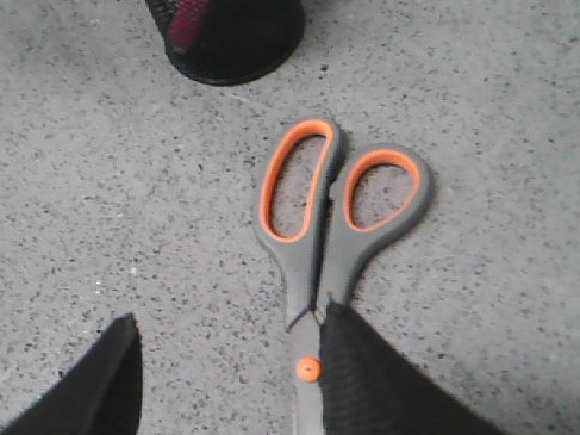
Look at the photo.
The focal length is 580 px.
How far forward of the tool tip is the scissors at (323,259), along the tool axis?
The scissors at (323,259): 132 mm.

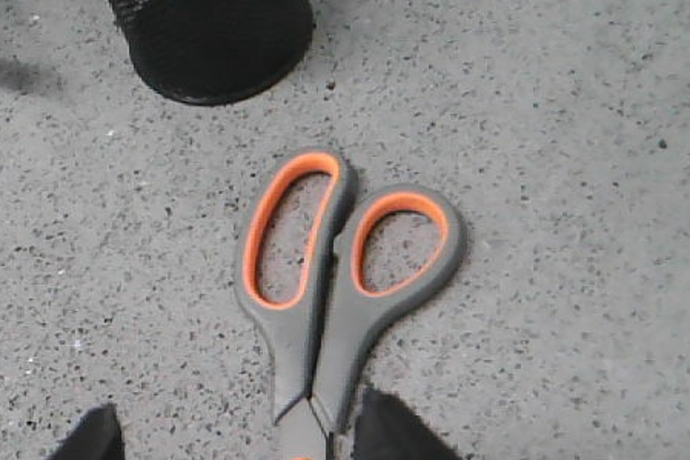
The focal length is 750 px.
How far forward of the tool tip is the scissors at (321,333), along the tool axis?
The scissors at (321,333): 132 mm.

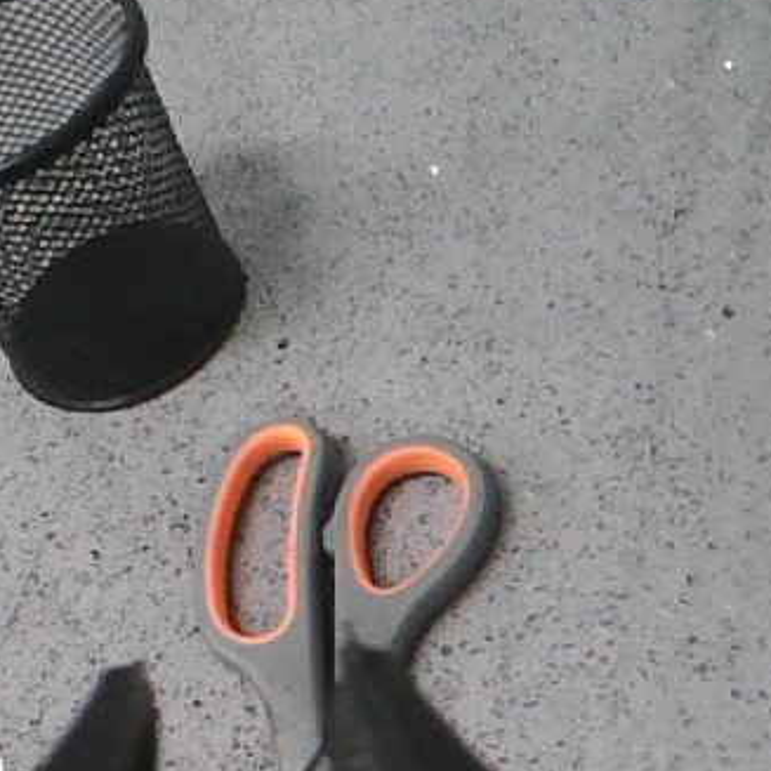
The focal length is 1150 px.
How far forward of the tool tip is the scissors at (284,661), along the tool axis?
The scissors at (284,661): 139 mm.

